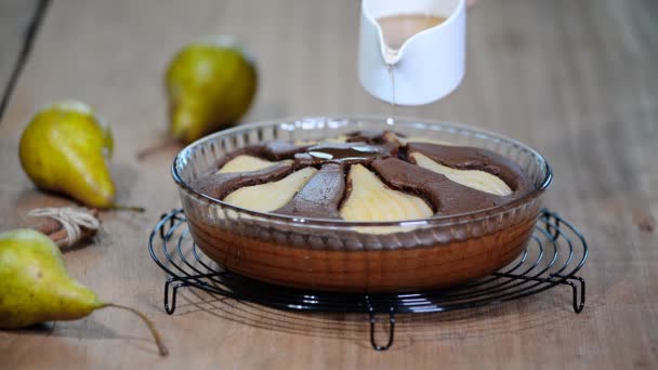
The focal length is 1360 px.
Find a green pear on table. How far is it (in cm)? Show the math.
Pixel: (69, 154)
Edges: (39, 111), (110, 208)
Apparent size = sqrt((110 - 39)^2 + (208 - 111)^2) = 120 px
Actual size: about 9.7 cm
Depth = focal length * actual size / apparent size = 1360 * 9.7 / 120 = 109.9 cm
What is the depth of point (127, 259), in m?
1.01
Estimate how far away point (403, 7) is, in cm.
99.4
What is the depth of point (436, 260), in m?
0.87
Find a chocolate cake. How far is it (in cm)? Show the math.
Pixel: (359, 209)
Edges: (184, 206), (538, 212)
Apparent size = sqrt((538 - 184)^2 + (212 - 206)^2) = 354 px
Actual size: about 23.4 cm
Depth = focal length * actual size / apparent size = 1360 * 23.4 / 354 = 89.9 cm
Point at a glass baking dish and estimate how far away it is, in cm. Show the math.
Pixel: (357, 240)
Edges: (185, 211), (533, 224)
Apparent size = sqrt((533 - 185)^2 + (224 - 211)^2) = 348 px
Actual size: about 22.5 cm
Depth = focal length * actual size / apparent size = 1360 * 22.5 / 348 = 87.9 cm
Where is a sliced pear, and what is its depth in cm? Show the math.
Pixel: (465, 176)
Edges: (410, 156), (511, 192)
Apparent size = sqrt((511 - 410)^2 + (192 - 156)^2) = 107 px
Actual size: about 7.5 cm
Depth = focal length * actual size / apparent size = 1360 * 7.5 / 107 = 95.3 cm
